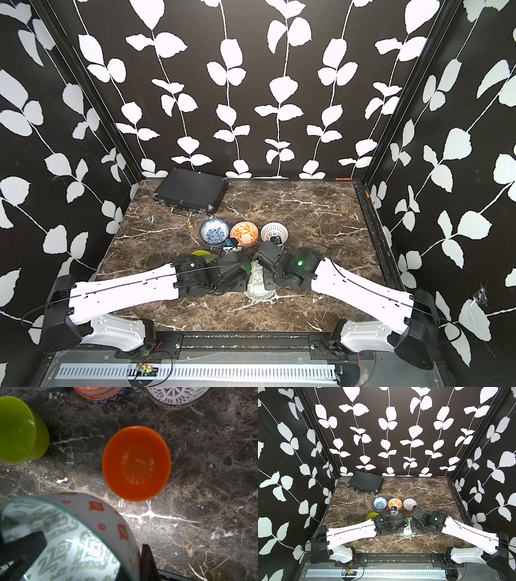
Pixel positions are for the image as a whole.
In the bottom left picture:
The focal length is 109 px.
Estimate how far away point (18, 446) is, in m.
0.246
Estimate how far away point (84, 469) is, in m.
0.248
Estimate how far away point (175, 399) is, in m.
0.197
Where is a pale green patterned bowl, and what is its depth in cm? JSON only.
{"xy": [67, 537], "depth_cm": 11.4}
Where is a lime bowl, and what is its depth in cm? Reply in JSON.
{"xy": [15, 429], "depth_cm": 24.0}
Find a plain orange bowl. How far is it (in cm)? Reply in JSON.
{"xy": [136, 463], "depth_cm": 21.3}
